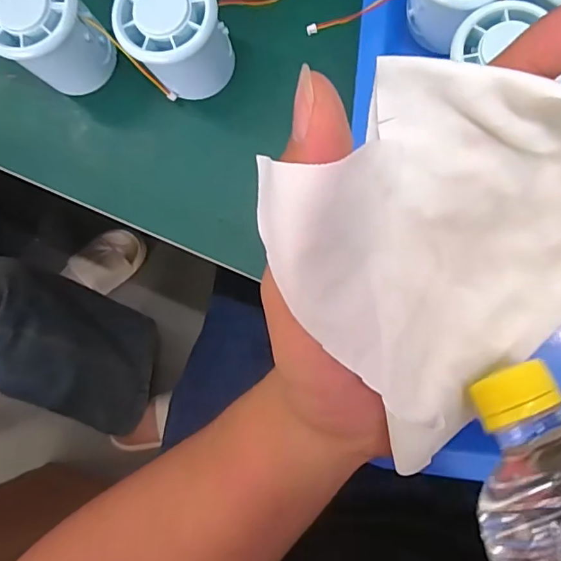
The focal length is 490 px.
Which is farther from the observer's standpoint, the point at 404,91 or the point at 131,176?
the point at 131,176

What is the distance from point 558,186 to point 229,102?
22.8 centimetres

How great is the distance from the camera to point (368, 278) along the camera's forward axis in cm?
15.2

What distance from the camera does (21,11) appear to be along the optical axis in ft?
0.919

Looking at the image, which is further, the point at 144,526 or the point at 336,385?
the point at 144,526

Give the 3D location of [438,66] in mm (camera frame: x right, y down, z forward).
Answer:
(47, -63, 137)

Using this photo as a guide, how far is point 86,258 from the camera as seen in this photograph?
3.439ft

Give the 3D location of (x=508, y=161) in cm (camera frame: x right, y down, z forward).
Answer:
(7.5, -3.9, 15.2)

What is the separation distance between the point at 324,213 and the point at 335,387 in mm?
58

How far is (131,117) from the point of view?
1.076 ft

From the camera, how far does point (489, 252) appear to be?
173 millimetres

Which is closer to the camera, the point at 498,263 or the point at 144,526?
the point at 498,263

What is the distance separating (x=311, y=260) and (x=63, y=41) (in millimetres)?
237

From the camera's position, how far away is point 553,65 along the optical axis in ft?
0.422

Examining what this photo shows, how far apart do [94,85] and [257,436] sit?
253mm

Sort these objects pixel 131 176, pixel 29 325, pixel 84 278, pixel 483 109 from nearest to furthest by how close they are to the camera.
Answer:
pixel 483 109
pixel 131 176
pixel 29 325
pixel 84 278

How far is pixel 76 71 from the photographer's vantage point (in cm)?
31.2

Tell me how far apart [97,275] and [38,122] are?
739 mm

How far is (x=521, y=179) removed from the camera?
0.514 feet

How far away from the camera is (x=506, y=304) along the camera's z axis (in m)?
0.184

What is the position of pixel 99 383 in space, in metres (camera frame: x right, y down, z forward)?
(-0.310, 0.176, 0.904)

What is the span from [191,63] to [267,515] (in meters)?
0.235

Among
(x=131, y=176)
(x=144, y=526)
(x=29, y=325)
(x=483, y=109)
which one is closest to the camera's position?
(x=483, y=109)
